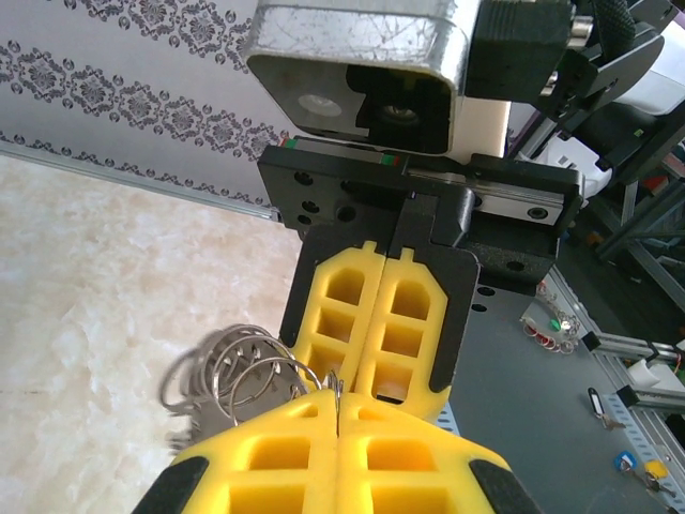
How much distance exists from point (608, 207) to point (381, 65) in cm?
410.8

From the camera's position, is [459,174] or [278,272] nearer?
[459,174]

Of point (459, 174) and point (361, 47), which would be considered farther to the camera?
point (459, 174)

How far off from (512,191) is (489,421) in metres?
0.505

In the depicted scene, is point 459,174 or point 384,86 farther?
point 459,174

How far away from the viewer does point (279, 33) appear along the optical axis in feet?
0.253

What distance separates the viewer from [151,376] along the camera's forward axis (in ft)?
1.339

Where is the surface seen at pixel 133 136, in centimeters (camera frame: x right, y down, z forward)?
(-30.3, -18.6, 62.6)

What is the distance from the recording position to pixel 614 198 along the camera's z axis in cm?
346.0

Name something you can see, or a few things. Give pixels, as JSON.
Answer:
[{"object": "keyring", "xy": [230, 369]}]

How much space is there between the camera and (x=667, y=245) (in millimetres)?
3346

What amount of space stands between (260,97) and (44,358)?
42.9 cm

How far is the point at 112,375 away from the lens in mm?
394

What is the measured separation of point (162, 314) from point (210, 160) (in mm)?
303

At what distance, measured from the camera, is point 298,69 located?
82 millimetres

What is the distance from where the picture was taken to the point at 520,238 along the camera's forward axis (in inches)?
5.54

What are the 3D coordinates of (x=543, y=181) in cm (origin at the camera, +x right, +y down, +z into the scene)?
(6.3, -2.4, 12.6)

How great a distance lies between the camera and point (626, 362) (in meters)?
0.816
